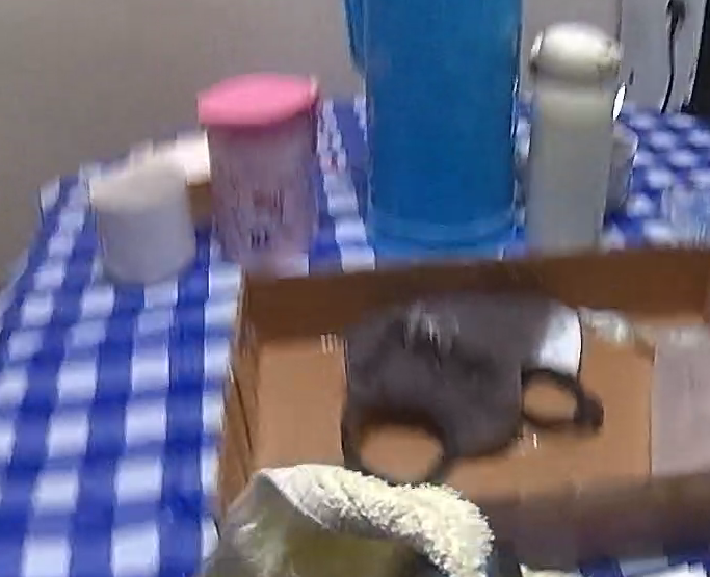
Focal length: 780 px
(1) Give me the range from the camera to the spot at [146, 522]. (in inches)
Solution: 16.6in
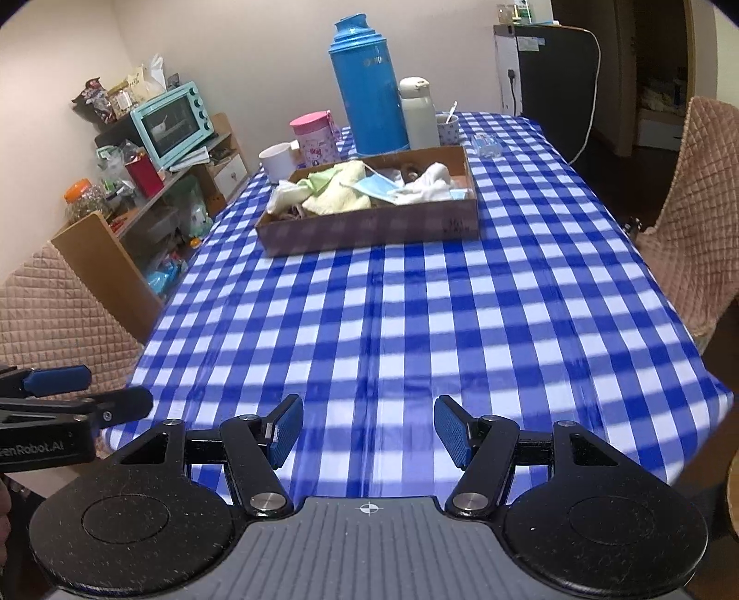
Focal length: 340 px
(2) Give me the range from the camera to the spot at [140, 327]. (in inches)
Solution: 38.9in
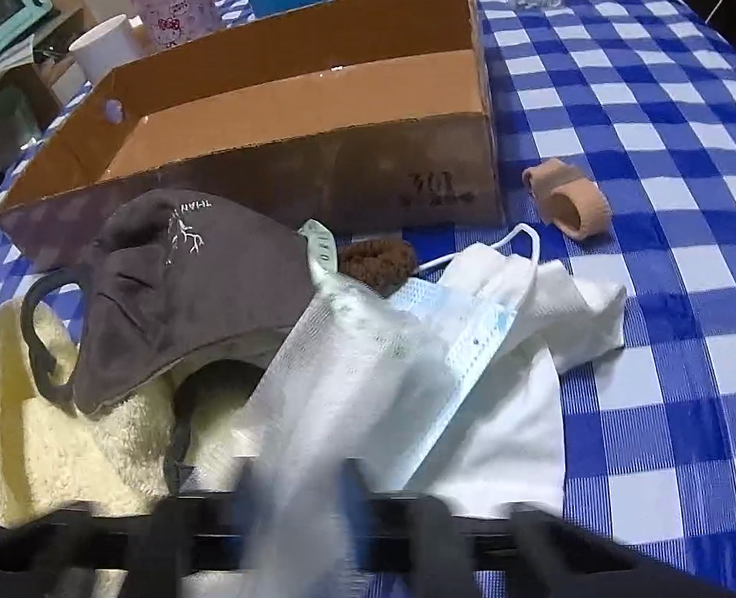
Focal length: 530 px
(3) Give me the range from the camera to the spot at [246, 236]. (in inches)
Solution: 8.2in
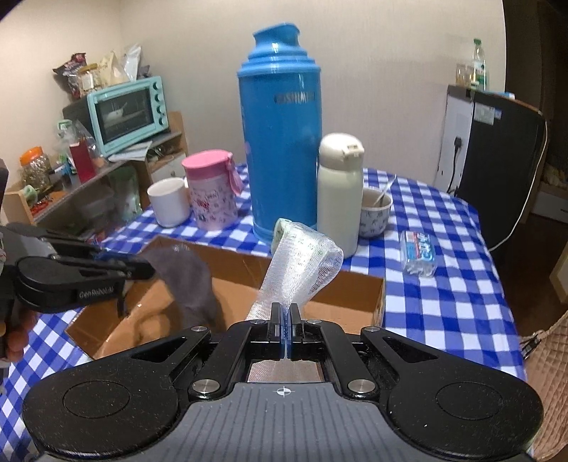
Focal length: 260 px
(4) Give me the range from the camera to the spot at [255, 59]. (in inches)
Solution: 12.1in
